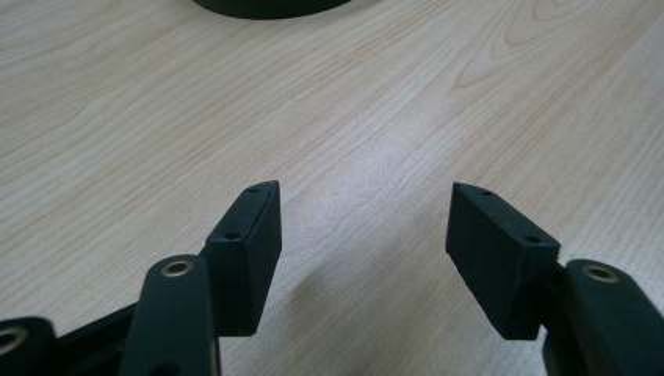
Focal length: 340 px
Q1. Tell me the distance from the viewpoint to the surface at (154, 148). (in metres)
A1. 0.158 metres.

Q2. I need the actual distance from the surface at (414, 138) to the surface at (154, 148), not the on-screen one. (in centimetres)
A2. 12.0 centimetres.

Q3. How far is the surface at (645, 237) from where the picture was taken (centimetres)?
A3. 12.1 centimetres.

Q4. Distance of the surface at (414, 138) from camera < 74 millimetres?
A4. No.

